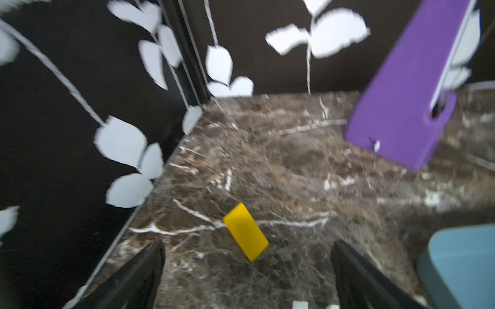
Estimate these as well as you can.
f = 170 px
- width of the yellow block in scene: 2.9 centimeters
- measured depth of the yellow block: 20.3 centimeters
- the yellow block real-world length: 6.0 centimeters
